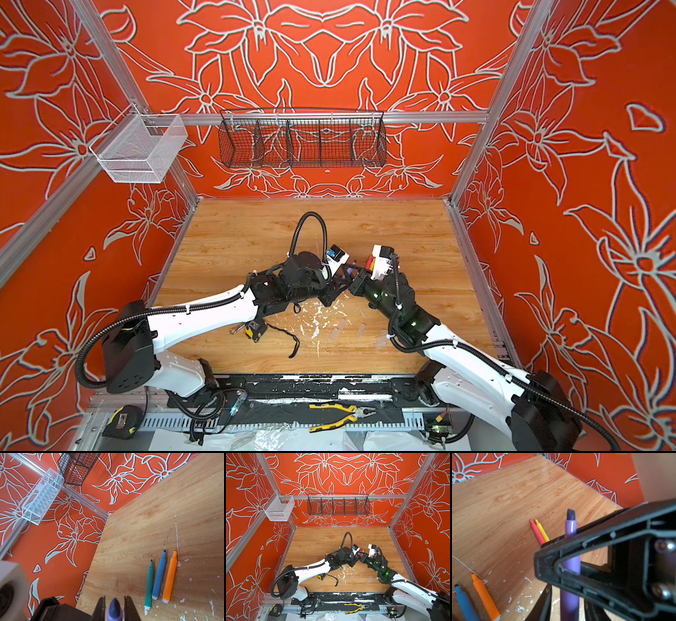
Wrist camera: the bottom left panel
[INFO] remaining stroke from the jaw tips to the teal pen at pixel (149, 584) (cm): 18
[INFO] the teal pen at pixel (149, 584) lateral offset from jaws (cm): 9 right
